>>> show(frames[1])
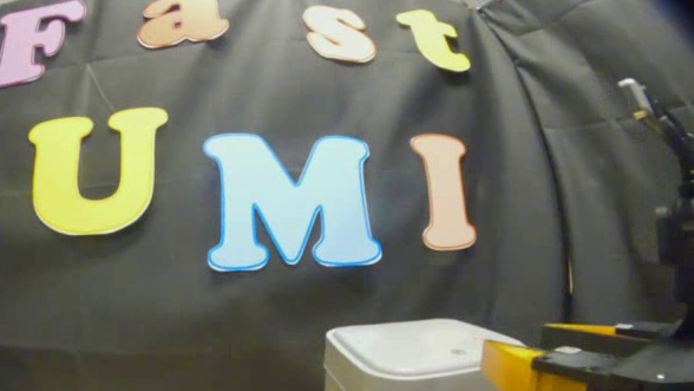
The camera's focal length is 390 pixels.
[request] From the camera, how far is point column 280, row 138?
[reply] 86.6 centimeters
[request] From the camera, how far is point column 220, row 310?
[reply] 72.6 centimeters
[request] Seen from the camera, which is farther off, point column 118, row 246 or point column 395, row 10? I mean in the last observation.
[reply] point column 395, row 10
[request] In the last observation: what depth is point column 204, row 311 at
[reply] 71.5 centimeters
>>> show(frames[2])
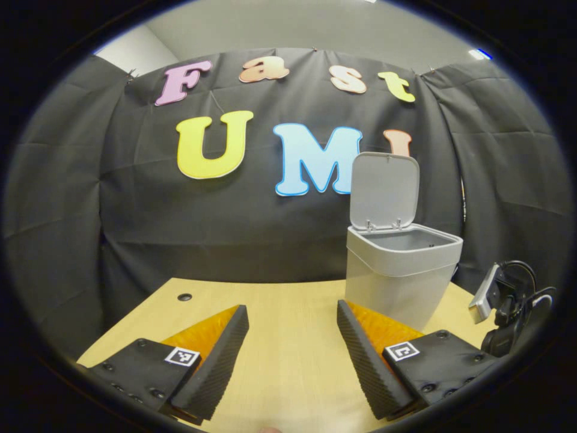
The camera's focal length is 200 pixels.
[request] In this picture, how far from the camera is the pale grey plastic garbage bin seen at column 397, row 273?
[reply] 28.4 centimeters
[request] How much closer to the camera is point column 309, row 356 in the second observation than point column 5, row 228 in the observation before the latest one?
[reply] 26.3 centimeters
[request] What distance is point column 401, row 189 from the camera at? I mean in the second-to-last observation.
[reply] 93.0 centimeters
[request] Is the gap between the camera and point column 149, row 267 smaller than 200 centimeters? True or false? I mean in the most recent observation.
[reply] true
